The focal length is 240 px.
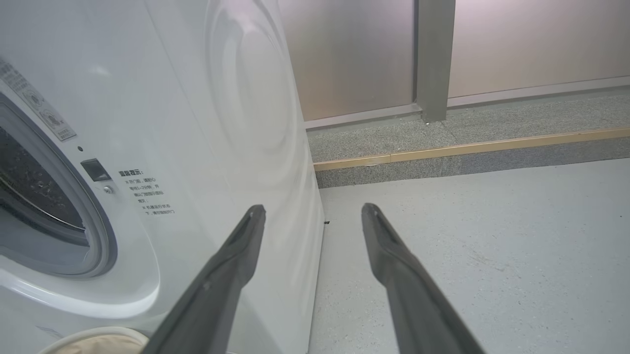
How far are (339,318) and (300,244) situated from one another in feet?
0.648

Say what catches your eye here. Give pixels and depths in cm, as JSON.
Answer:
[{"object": "raised stone step", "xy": [467, 152], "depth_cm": 83.5}, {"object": "machine", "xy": [197, 99], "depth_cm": 22.2}]

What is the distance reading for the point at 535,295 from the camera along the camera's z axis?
0.473 m

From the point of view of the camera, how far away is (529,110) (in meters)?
0.940

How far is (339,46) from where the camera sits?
0.977 m

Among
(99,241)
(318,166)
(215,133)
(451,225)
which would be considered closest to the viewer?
(215,133)

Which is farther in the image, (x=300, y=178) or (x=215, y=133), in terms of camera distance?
(x=300, y=178)

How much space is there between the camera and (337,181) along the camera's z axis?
3.132 ft

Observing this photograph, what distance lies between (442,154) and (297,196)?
1.995 feet

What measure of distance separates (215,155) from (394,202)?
698mm

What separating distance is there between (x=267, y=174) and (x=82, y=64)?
0.802 ft

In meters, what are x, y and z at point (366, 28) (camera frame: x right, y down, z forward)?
(0.210, -0.579, 0.935)

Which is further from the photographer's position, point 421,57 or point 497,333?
point 421,57

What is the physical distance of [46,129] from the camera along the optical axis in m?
0.206

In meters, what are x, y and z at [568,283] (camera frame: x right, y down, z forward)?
(0.534, 0.227, 0.473)

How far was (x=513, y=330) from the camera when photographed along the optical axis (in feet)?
1.414

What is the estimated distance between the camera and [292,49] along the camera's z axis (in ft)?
3.238

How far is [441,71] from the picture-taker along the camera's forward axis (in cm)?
93.1
